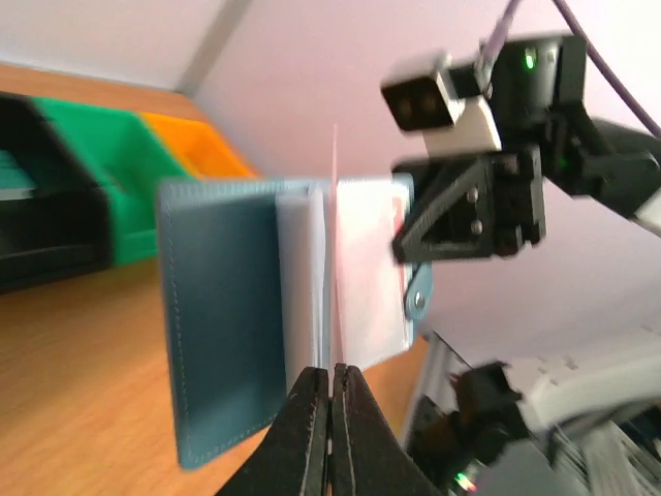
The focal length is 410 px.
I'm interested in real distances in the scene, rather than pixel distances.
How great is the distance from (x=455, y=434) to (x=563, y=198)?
16.83 inches

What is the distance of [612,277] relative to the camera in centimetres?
66.0

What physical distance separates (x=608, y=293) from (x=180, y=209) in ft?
2.47

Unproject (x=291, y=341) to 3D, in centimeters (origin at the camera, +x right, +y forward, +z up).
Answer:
(-1.5, 17.2, -4.1)

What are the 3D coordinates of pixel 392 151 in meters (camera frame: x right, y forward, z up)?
(0.120, 0.740, 0.171)

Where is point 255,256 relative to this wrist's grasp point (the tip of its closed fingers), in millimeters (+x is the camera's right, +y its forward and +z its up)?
(-29, 65, 29)

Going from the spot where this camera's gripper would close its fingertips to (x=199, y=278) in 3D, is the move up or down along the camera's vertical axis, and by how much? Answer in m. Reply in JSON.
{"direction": "up", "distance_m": 0.022}

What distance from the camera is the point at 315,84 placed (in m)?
0.76

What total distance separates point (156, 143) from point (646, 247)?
2.412ft

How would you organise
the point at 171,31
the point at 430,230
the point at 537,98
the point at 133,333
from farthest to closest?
1. the point at 171,31
2. the point at 133,333
3. the point at 537,98
4. the point at 430,230

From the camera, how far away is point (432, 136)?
0.908ft

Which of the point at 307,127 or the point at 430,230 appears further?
the point at 307,127

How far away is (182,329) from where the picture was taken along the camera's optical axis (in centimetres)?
13.3

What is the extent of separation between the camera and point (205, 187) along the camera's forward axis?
140 mm

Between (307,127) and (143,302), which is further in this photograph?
(307,127)

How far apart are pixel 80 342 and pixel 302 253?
27.4cm

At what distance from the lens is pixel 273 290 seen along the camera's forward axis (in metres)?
0.17

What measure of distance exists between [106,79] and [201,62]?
0.659 ft

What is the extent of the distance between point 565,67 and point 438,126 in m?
0.11

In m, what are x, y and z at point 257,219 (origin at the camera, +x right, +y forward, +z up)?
(-0.028, 0.160, 0.010)

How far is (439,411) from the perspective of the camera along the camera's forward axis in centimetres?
59.5

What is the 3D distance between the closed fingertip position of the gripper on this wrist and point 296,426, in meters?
0.03

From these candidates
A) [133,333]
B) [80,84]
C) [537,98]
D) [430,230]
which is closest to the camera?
[430,230]

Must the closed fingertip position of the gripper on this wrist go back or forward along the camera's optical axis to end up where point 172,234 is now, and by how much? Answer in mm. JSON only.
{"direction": "forward", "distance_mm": 34}

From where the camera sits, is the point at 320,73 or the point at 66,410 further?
the point at 320,73

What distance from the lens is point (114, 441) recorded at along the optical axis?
0.30m

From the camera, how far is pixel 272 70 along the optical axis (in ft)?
2.59
